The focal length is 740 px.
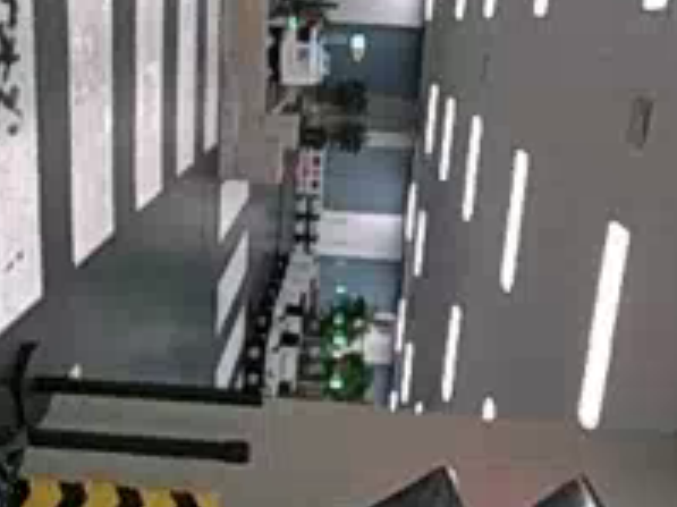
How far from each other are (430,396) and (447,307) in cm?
170.3

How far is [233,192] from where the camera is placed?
24.307 feet

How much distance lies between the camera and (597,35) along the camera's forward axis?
15.349ft

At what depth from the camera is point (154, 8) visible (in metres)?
4.033

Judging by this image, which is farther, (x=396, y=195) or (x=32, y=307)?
(x=396, y=195)

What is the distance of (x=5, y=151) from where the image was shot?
2.398m

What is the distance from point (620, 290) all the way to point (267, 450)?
228.1 cm

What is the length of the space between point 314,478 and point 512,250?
165.12 inches

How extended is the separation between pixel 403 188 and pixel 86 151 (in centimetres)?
1120.3

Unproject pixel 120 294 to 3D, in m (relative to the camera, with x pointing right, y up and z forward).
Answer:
(-1.153, -0.212, 3.881)

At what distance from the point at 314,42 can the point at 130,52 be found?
18.174 ft

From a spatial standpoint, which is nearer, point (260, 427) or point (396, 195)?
point (260, 427)

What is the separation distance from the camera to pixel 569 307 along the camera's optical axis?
4947 millimetres

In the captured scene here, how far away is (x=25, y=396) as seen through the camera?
268.5cm

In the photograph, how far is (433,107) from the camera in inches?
475.93

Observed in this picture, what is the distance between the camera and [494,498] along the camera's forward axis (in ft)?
8.678

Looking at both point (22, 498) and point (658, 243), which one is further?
point (658, 243)

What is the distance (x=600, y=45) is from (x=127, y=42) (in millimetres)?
2902

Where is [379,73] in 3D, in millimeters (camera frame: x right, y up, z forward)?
(753, 3384, 13639)

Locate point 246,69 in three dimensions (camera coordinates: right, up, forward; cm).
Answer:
(-87.3, 174.9, 687.2)

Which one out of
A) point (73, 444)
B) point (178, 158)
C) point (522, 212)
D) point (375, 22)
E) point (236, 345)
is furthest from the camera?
point (375, 22)

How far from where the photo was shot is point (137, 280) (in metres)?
4.158

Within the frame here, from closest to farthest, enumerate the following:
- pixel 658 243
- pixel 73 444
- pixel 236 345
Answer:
pixel 73 444
pixel 658 243
pixel 236 345
